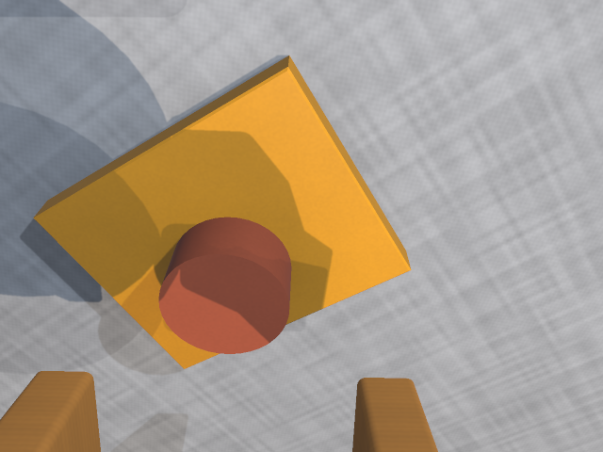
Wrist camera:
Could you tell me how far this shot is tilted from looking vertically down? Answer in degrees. 33°.
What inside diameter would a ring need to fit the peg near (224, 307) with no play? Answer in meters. 0.028 m.
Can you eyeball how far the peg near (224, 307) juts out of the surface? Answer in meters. 0.014 m.
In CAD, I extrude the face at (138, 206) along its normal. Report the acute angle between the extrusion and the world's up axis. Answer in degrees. 0°.
